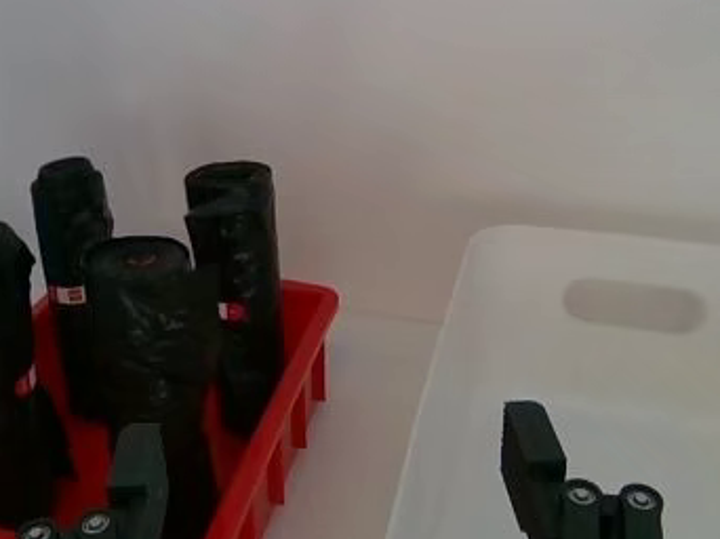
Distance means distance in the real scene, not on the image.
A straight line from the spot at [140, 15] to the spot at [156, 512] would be forty-eight centimetres long.
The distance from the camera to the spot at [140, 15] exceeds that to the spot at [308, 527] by twelve centimetres.
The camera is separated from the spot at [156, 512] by sixteen centimetres.
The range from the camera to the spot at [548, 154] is fifty-four centimetres.
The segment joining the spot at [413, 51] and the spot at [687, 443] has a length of twenty-nine centimetres.
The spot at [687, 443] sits fifty centimetres from the camera.
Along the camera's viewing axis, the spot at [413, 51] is fifty-three centimetres out.
